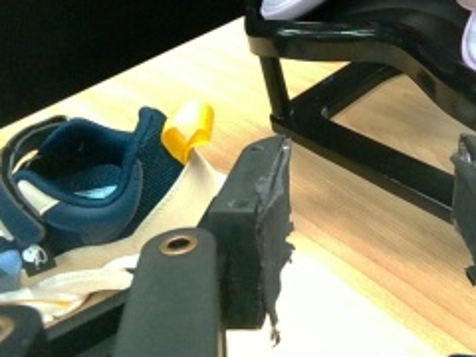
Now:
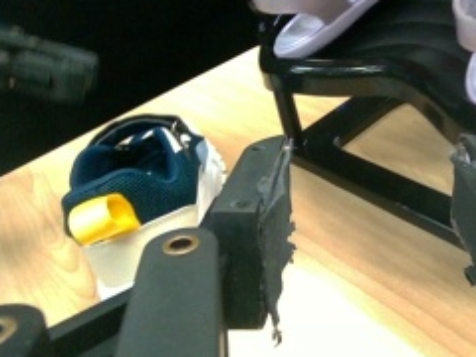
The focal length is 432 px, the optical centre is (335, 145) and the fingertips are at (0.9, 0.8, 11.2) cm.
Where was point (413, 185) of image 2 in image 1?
[403, 158]
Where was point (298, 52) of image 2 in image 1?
[286, 13]
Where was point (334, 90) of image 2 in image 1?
[323, 55]
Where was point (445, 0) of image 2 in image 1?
out of view
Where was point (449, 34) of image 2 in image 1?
out of view
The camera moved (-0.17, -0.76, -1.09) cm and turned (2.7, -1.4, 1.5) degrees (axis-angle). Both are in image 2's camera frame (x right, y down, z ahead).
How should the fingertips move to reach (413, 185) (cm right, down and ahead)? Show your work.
Match in image 1: (403, 158)
Lens distortion: small
Without the rotation = (403, 158) rotated by (-2.7, 1.4, -1.5) degrees = (415, 177)
Disparity in y = 177 − 185 = -8 px, too small to triangulate
Depth by eye ≈ 31.7 cm
Right of the camera = (x − centre x) × depth ÷ focal length = (413 − 335) × 31.7 ÷ 432 = 5.7 cm
Down from the camera = (y − centre y) × depth ÷ focal length = (185 − 145) × 31.7 ÷ 432 = 2.9 cm
Offset = (right, down, depth) − fingertips = (5.7, 2.9, 31.7) − (0.9, 0.8, 11.2) = (4.8, 2.1, 20.5) cm
Between the fingers? no
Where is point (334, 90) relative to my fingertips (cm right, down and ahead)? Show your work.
Match in image 1: (323, 55)
Lens distortion: small
Without the rotation = (323, 55) rotated by (-2.7, 1.4, -1.5) degrees = (332, 76)
Disparity in y = 76 − 90 = -14 px
Pixels from centre = 76 − 145 = -69 px
Depth = (focal length × move down − pixels from centre × move ahead) ÷ disparity = (432 × (-0.76) − (-69) × (-1.09)) ÷ (-14) = (-328.32 − 75.21) ÷ (-14) = -403.53 ÷ (-14) = 28.8 cm
Right of the camera = (x − centre x) × depth ÷ focal length = (334 − 335) × 28.8 ÷ 432 = -0.1 cm
Down from the camera = (y − centre y) × depth ÷ focal length = (90 − 145) × 28.8 ÷ 432 = -3.7 cm
Offset = (right, down, depth) − fingertips = (-0.1, -3.7, 28.8) − (0.9, 0.8, 11.2) = (-1.0, -4.5, 17.6) cm
Between the fingers? no
